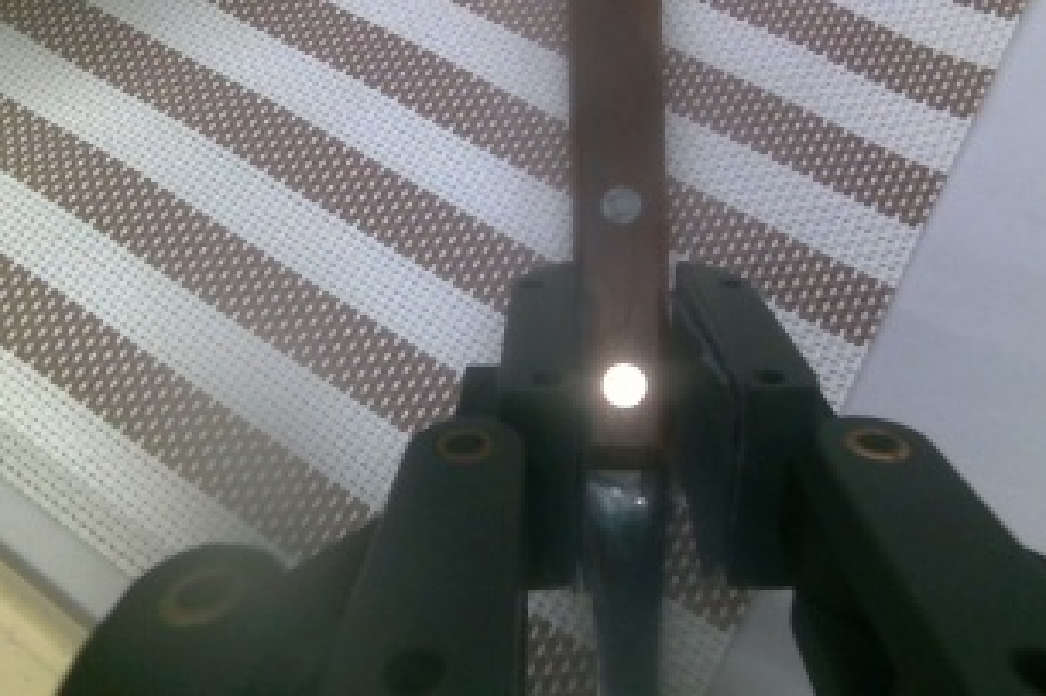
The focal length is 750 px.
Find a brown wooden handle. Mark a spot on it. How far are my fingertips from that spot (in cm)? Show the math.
Where the fingertips would meet: pixel (616, 327), depth ≈ 11.2 cm
Brown wooden handle: pixel (615, 104), depth ≈ 9.7 cm
Forward = object depth - fingertip depth = 9.7 - 11.2 = -1.5 cm
Right of the fingertips ≈ -0.1 cm
Down from the fingertips ≈ -3.0 cm
Straight-line distance = sqrt(forward^2 + right^2 + down^2) = sqrt((-1.5)^2 + (-0.1)^2 + (-3.0)^2) = 3.4 cm
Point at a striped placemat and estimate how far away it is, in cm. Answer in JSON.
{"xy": [204, 84], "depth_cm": 12.9}
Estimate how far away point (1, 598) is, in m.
0.098
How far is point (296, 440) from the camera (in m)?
0.109
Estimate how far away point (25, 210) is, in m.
0.122
